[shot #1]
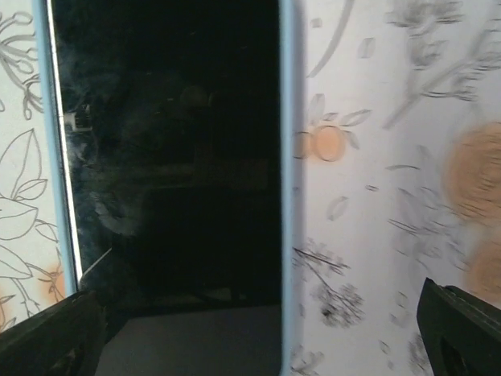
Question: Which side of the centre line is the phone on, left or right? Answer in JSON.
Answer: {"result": "left"}

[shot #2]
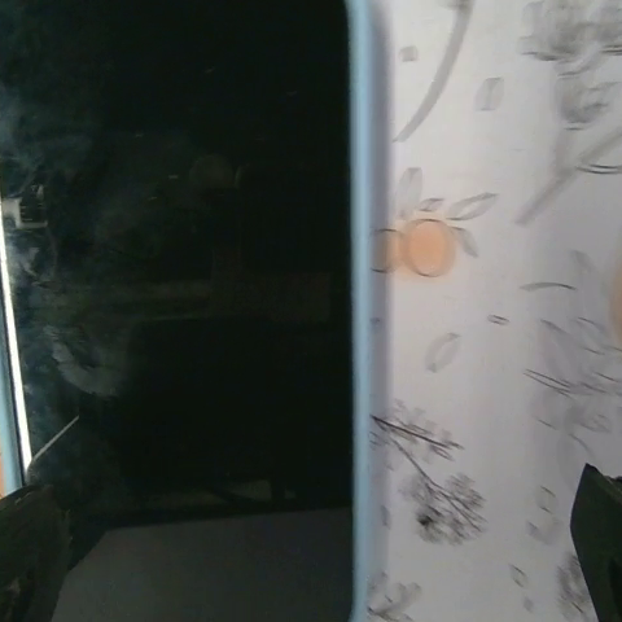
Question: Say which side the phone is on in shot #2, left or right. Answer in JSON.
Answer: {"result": "left"}

